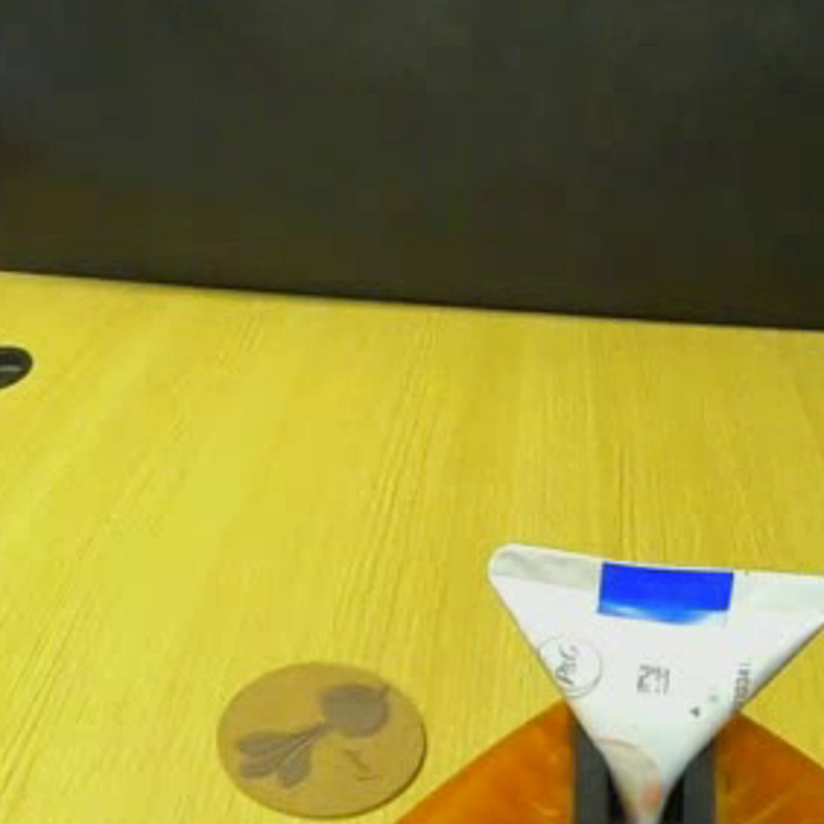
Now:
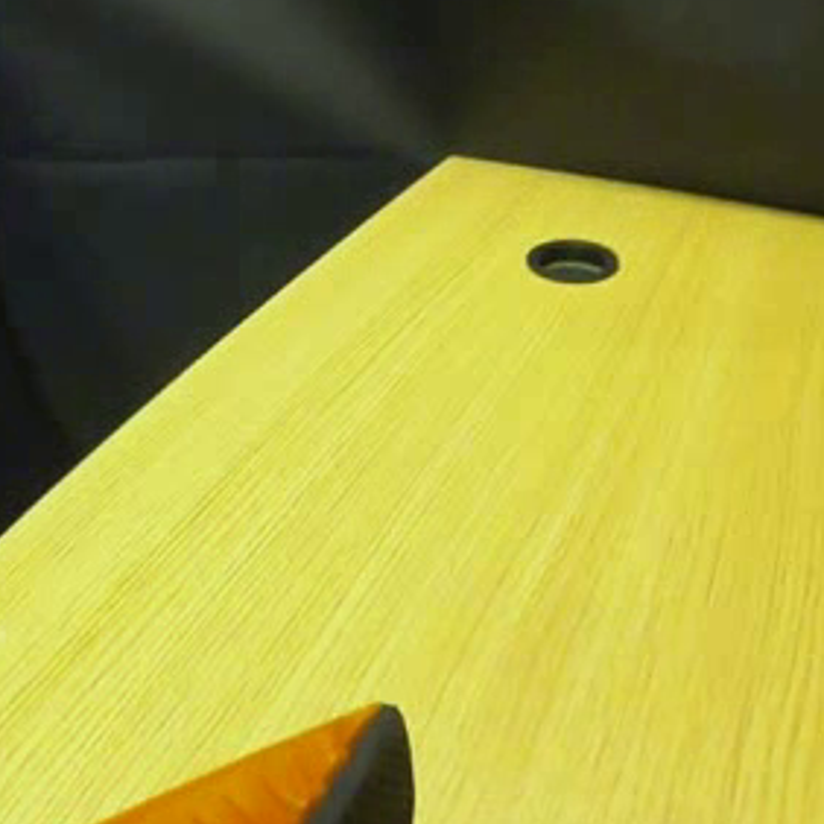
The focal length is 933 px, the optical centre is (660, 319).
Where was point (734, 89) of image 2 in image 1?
[122, 186]
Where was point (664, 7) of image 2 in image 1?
[49, 119]
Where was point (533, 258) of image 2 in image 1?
out of view
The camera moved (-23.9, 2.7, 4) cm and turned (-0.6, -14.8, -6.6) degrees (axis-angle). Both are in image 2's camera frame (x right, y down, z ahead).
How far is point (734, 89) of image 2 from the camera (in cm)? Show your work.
Same point in image 1: (122, 186)
Lens distortion: too large to triangulate
Depth by eye ≈ 57.1 cm
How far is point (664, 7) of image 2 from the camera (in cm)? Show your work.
Same point in image 1: (49, 119)
Lens distortion: too large to triangulate
Depth by eye ≈ 54.3 cm
